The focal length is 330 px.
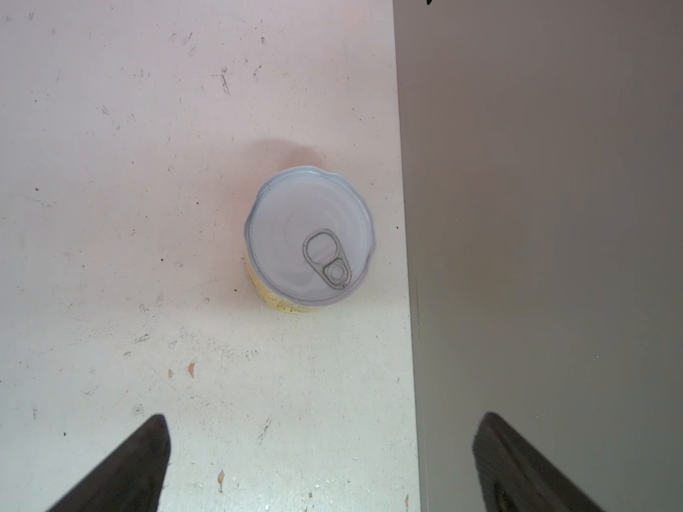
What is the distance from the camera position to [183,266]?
0.217 m

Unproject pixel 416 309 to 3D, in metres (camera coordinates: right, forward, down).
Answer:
(0.054, 0.248, 0.036)

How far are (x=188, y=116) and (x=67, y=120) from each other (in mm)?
78

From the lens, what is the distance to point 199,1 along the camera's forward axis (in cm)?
26.1

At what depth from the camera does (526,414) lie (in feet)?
0.505

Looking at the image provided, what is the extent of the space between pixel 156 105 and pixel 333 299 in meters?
0.189

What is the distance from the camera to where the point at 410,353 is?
0.821ft

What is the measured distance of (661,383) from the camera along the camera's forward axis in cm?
10.8

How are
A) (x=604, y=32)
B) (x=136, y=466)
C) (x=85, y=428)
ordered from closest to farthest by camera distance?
(x=136, y=466) → (x=604, y=32) → (x=85, y=428)

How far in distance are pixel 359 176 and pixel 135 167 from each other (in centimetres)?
16.4

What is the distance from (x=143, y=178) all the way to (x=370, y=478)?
243mm

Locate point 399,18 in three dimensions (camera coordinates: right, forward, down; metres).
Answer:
(0.052, 0.302, -0.202)

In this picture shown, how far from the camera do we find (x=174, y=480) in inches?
7.57

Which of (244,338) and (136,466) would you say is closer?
(136,466)

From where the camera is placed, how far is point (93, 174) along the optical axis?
0.696ft

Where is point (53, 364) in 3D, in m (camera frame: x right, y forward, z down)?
(-0.169, 0.186, 0.059)

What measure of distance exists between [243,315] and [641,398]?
19.5 cm

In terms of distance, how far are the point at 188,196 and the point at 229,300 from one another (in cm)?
7.4

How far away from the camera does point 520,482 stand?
0.257ft

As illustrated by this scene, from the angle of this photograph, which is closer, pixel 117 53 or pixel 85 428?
pixel 85 428

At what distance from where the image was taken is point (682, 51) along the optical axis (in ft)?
0.347

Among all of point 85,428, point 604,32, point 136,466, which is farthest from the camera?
point 85,428
